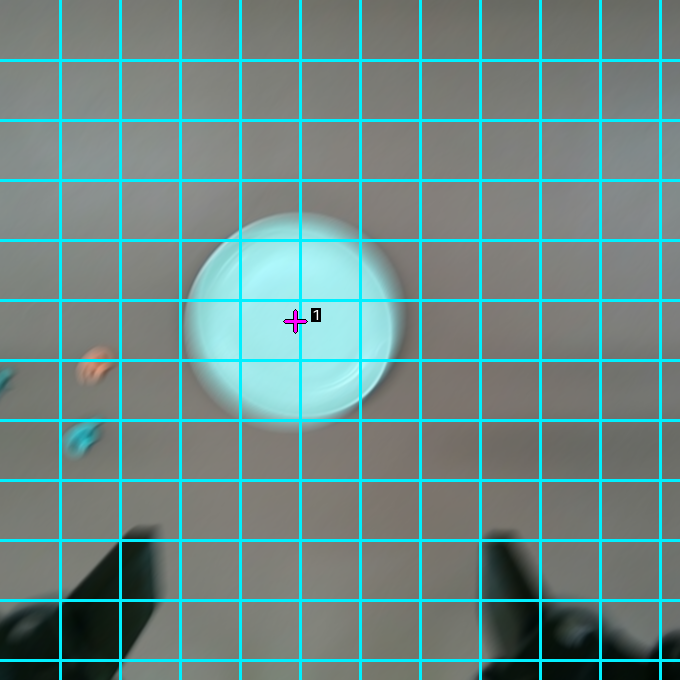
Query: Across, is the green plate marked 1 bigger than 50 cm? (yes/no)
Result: no
